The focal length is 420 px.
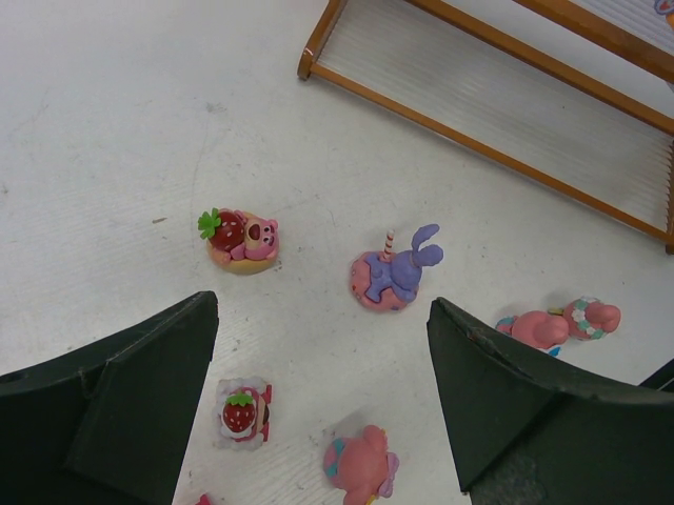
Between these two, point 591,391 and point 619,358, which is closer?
point 591,391

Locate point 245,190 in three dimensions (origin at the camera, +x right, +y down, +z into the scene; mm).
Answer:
(-84, -63, 392)

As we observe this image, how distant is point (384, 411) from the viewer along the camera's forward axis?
36.0 cm

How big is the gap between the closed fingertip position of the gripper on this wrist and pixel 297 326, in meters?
0.221

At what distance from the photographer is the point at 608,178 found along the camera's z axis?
0.503m

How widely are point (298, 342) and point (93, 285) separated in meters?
0.175

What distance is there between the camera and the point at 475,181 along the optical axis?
1.498 ft

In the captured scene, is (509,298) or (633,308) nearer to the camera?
(509,298)

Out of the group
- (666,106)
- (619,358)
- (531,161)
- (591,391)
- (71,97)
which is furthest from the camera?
(666,106)

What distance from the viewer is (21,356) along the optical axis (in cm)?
30.9

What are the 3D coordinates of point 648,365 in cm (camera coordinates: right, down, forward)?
(33.6, 11.6, 43.8)

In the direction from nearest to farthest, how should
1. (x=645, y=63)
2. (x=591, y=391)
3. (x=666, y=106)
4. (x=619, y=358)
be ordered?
1. (x=591, y=391)
2. (x=645, y=63)
3. (x=619, y=358)
4. (x=666, y=106)

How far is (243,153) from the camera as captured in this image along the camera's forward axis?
0.403 m

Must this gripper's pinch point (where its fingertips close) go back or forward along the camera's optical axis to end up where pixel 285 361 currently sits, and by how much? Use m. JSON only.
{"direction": "forward", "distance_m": 0.204}

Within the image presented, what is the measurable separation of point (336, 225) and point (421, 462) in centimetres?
22.5

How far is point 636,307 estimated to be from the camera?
45.7 cm

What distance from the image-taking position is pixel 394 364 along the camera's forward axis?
0.374 metres

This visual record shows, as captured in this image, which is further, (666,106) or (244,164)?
(666,106)

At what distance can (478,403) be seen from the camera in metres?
0.097

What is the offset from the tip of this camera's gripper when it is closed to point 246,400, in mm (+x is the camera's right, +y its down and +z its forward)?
(-53, 78, 125)

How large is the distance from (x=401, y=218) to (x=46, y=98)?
13.80 inches

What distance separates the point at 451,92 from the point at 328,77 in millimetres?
156

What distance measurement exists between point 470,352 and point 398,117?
0.399 meters

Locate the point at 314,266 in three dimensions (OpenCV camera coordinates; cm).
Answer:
(-1.9, 0.9, 38.5)

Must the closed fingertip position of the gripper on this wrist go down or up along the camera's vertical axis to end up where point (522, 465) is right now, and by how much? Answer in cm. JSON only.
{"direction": "down", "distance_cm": 2.1}

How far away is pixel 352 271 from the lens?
0.378 m

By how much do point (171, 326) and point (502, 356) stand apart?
82mm
